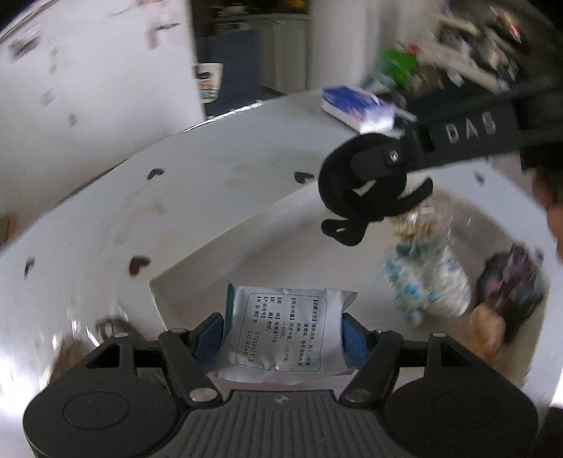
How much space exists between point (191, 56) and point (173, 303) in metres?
1.222

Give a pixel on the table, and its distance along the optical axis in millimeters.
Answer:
(106,226), 300 millimeters

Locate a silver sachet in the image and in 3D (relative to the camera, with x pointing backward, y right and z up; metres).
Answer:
(283, 329), at (-0.135, 0.002, -0.038)

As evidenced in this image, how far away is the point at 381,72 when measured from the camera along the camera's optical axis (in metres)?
1.463

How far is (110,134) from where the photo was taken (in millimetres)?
910

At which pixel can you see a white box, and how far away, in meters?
(211, 261), 0.224 meters

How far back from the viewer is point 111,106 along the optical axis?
2.696 ft

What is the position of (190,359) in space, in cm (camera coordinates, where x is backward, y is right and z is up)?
(-7.9, -3.0, -3.4)

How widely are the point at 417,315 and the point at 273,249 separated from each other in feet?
0.495

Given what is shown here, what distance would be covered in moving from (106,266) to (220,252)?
0.522 feet

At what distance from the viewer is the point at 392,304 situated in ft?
0.746

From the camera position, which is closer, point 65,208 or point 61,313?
point 61,313

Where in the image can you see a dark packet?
[510,285]

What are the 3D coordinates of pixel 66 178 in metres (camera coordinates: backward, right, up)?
(-0.871, -0.989, 0.366)

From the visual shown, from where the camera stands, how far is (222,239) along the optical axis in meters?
0.218

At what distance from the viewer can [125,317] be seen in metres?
0.227

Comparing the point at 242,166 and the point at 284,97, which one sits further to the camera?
the point at 284,97

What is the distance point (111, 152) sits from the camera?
96.7cm

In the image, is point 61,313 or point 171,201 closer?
point 61,313

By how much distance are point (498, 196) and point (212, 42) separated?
1.329 m

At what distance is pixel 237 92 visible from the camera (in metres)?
1.240
